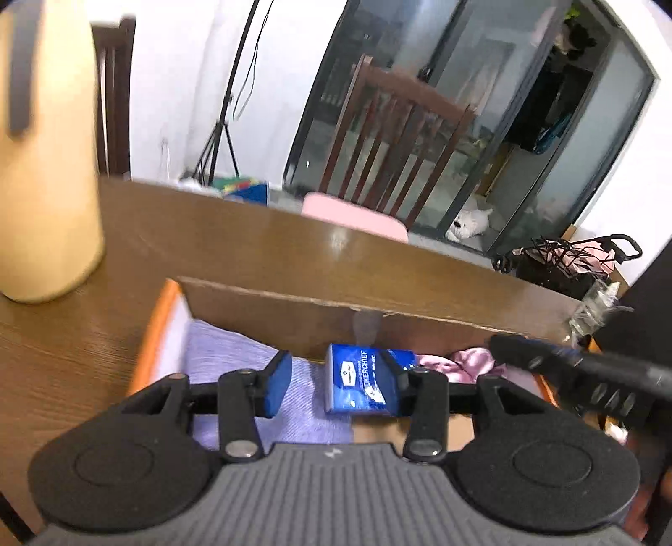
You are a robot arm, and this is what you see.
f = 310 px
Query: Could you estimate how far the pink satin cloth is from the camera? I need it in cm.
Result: around 26 centimetres
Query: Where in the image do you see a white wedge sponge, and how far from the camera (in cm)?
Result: I can't tell, because I don't see any white wedge sponge.
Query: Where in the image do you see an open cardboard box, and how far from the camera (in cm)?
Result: (x=294, y=311), 22 centimetres
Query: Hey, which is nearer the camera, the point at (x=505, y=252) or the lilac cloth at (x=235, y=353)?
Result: the lilac cloth at (x=235, y=353)
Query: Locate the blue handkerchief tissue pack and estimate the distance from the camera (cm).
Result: (x=357, y=378), 22 centimetres
